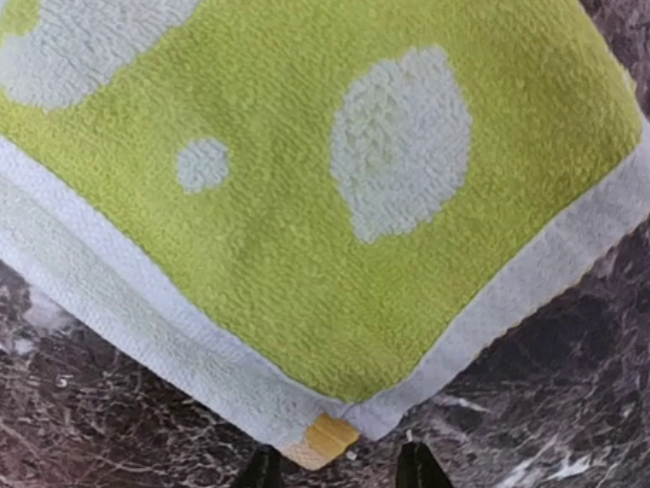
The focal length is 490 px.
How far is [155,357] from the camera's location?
10.4cm

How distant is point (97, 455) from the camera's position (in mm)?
113

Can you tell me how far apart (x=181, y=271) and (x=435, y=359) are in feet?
0.193

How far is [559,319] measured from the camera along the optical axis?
0.422ft

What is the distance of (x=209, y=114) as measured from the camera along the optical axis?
8.5cm

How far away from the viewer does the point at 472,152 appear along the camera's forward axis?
0.299 feet

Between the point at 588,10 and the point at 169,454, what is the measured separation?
0.159 meters

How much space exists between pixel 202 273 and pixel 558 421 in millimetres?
125

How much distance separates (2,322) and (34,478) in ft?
0.166

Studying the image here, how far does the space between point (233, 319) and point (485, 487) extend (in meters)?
0.109

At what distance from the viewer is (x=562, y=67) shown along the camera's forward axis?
82mm

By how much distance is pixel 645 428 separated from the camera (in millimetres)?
158

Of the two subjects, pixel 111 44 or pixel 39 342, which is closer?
pixel 111 44

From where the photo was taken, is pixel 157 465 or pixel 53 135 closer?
pixel 53 135

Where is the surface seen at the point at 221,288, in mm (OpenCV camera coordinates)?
(-20, 9, 94)

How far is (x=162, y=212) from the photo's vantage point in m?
0.088

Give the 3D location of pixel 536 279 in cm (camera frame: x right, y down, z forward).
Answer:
(4.6, 0.8, 9.9)

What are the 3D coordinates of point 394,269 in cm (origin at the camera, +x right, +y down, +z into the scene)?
(1.4, 0.5, 9.9)

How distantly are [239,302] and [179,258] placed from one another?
0.58 inches

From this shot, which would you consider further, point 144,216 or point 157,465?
point 157,465

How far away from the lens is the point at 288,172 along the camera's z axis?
0.297ft
